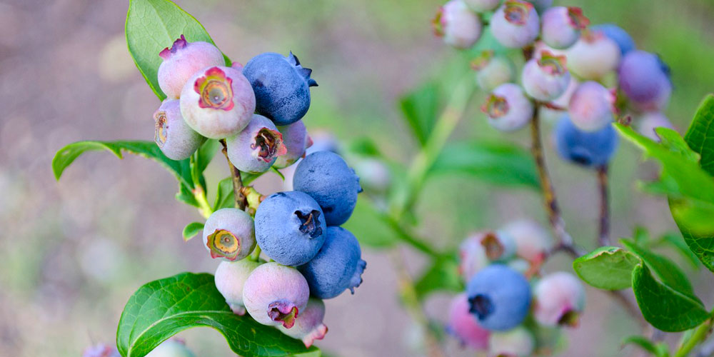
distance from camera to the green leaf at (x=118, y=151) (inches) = 6.4
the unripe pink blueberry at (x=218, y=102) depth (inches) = 5.6
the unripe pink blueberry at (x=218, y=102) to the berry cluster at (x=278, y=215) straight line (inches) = 0.9
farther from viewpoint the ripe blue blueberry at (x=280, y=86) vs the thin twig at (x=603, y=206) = thin twig
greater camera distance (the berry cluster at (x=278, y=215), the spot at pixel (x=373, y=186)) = spot at pixel (x=373, y=186)
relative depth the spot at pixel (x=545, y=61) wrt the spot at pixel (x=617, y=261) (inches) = 1.0
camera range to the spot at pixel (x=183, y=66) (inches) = 5.8
